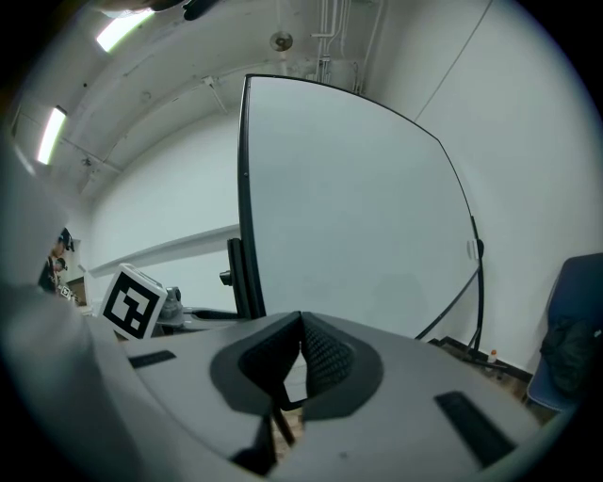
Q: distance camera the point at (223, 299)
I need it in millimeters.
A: 958 millimeters
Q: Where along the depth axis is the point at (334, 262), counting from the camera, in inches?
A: 9.9 inches
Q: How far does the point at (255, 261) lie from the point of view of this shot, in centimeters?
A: 21.3 centimeters
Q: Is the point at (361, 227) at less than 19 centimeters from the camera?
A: no
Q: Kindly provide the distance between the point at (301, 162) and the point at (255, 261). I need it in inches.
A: 8.4 inches
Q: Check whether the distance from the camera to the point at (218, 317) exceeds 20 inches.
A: no
